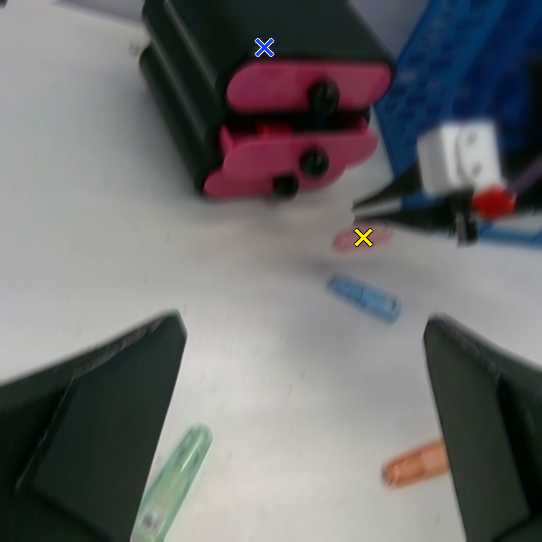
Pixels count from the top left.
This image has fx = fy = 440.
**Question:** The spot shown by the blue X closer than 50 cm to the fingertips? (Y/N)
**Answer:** Y

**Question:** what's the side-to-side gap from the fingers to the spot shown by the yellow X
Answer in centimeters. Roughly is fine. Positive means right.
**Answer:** 6

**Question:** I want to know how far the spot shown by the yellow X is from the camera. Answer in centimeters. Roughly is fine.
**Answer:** 53

